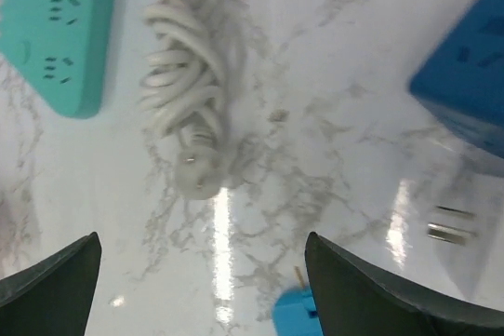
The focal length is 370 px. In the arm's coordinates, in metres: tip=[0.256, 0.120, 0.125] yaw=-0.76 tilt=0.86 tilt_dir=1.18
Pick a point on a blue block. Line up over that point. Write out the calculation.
Blue block: at (459, 85)
Going straight down, the gripper lands at: (267, 210)
Gap right in the picture ≈ 0.099 m
Gap up in the picture ≈ 0.066 m
Picture right, in the arm's axes = (cos(yaw), sin(yaw)) = (cos(-0.76), sin(-0.76)) = (0.725, -0.689)
Picture up, in the arm's axes = (-sin(yaw), cos(yaw)) = (0.689, 0.725)
Move = gap right · picture right + gap up · picture up = 0.099 · (0.725, -0.689) + 0.066 · (0.689, 0.725) = (0.117, -0.020) m
Target = tip + move = (0.256, 0.120) + (0.117, -0.020) = (0.373, 0.100) m
Distance to move = √(0.117² + (-0.020)²) = 0.119 m
Lined up before the move (within 0.02 m)? 0.119 ≥ 0.02, so no
